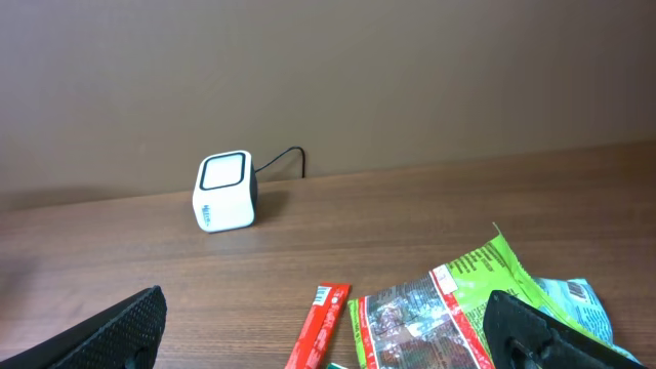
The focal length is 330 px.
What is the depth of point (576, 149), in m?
0.573
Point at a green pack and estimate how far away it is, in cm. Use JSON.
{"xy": [417, 321], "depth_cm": 26.3}
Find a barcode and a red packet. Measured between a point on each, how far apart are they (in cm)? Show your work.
Barcode: at (322, 290), depth ≈ 35.7 cm
Red packet: at (309, 352), depth ≈ 29.2 cm
Offset across the image ≈ 3.5 cm
Depth offset = 35.7 − 29.2 = 6.5 cm
Total distance = √(offset across the image² + depth offset²) = √(3.5² + 6.5²) = 7.4 cm
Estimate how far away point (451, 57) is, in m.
0.527
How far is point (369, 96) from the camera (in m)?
0.570
